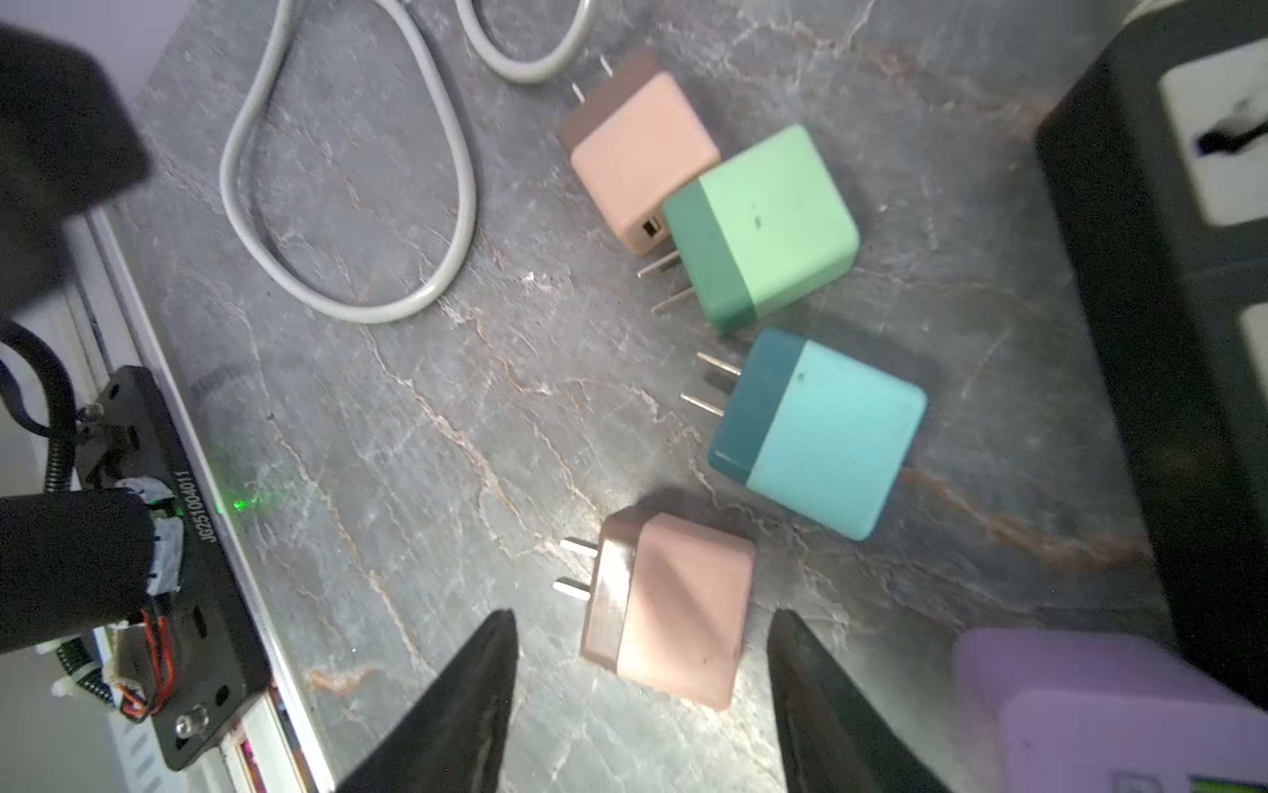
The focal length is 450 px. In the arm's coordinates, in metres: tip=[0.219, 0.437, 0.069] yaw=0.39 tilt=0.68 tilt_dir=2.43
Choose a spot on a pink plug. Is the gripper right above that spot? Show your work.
Pink plug: at (675, 612)
Going straight down, the gripper lands at: (674, 589)
Error right in the picture ≈ 0.001 m
Error up in the picture ≈ -0.006 m
Picture right, in the arm's axes = (cos(yaw), sin(yaw)) = (cos(0.39), sin(0.39)) = (0.925, 0.380)
Picture up, in the arm's axes = (-sin(yaw), cos(yaw)) = (-0.380, 0.925)
Move = error right × picture right + error up × picture up = 0.001 × (0.925, 0.380) + (-0.006) × (-0.380, 0.925) = (0.003, -0.005) m
Target = tip + move = (0.219, 0.437) + (0.003, -0.005) = (0.222, 0.432) m
Length of the move = √(0.003² + (-0.005)²) = 0.006 m
Lined up (within 0.02 m)? 0.006 < 0.02, so yes
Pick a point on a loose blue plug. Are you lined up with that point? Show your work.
Loose blue plug: at (823, 433)
Going straight down, the gripper lands at: (674, 589)
Error right in the picture ≈ 0.041 m
Error up in the picture ≈ 0.039 m
Picture right, in the arm's axes = (cos(yaw), sin(yaw)) = (cos(0.39), sin(0.39)) = (0.925, 0.380)
Picture up, in the arm's axes = (-sin(yaw), cos(yaw)) = (-0.380, 0.925)
Move = error right × picture right + error up × picture up = 0.041 × (0.925, 0.380) + 0.039 × (-0.380, 0.925) = (0.023, 0.052) m
Target = tip + move = (0.219, 0.437) + (0.023, 0.052) = (0.242, 0.489) m
Length of the move = √(0.023² + 0.052²) = 0.057 m
Lined up (within 0.02 m)? 0.057 ≥ 0.02, so no
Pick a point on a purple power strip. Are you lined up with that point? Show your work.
Purple power strip: at (1098, 708)
Going straight down, the gripper lands at: (674, 589)
Error right in the picture ≈ 0.089 m
Error up in the picture ≈ -0.013 m
Picture right, in the arm's axes = (cos(yaw), sin(yaw)) = (cos(0.39), sin(0.39)) = (0.925, 0.380)
Picture up, in the arm's axes = (-sin(yaw), cos(yaw)) = (-0.380, 0.925)
Move = error right × picture right + error up × picture up = 0.089 × (0.925, 0.380) + (-0.013) × (-0.380, 0.925) = (0.087, 0.022) m
Target = tip + move = (0.219, 0.437) + (0.087, 0.022) = (0.306, 0.459) m
Length of the move = √(0.087² + 0.022²) = 0.090 m
Lined up (within 0.02 m)? 0.090 ≥ 0.02, so no
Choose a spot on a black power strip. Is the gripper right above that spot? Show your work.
Black power strip: at (1166, 275)
Going straight down, the gripper lands at: (674, 589)
Error right in the picture ≈ 0.108 m
Error up in the picture ≈ 0.069 m
Picture right, in the arm's axes = (cos(yaw), sin(yaw)) = (cos(0.39), sin(0.39)) = (0.925, 0.380)
Picture up, in the arm's axes = (-sin(yaw), cos(yaw)) = (-0.380, 0.925)
Move = error right × picture right + error up × picture up = 0.108 × (0.925, 0.380) + 0.069 × (-0.380, 0.925) = (0.074, 0.105) m
Target = tip + move = (0.219, 0.437) + (0.074, 0.105) = (0.293, 0.542) m
Length of the move = √(0.074² + 0.105²) = 0.128 m
Lined up (within 0.02 m)? 0.128 ≥ 0.02, so no
